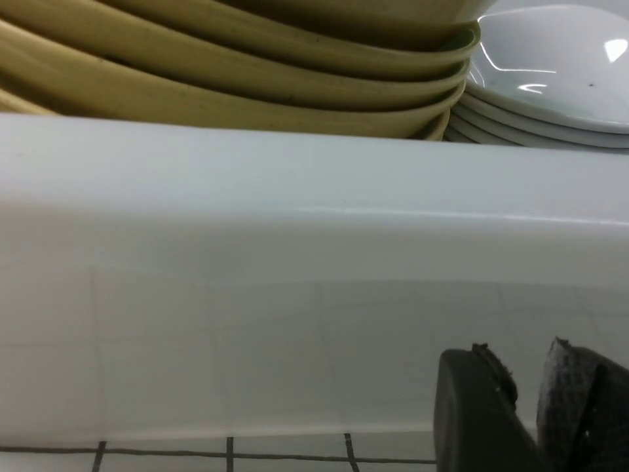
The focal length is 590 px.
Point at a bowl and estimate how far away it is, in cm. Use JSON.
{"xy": [82, 23], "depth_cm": 14.9}
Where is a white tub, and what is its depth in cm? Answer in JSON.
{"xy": [408, 257], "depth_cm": 10.7}
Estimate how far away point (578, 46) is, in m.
0.311
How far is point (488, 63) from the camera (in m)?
0.301
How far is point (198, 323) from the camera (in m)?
0.147
